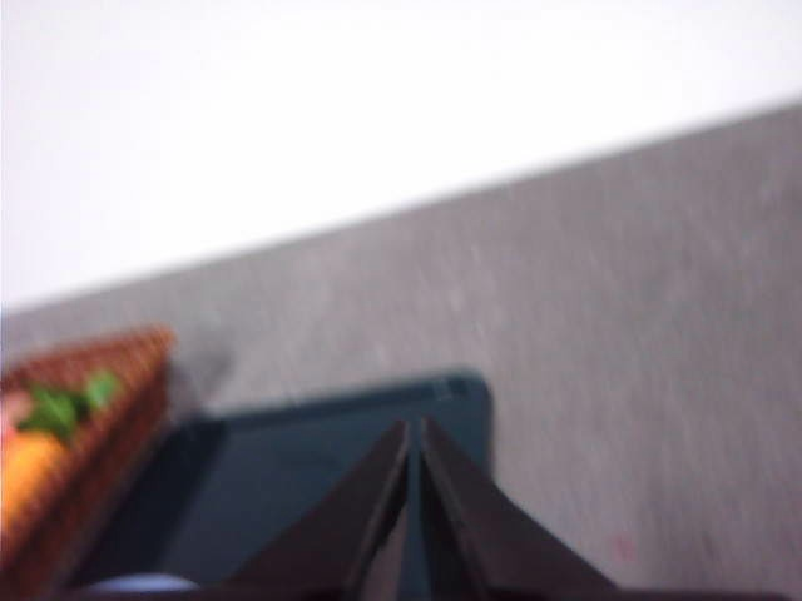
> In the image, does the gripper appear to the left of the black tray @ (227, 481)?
no
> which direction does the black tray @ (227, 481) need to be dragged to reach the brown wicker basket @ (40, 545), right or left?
left
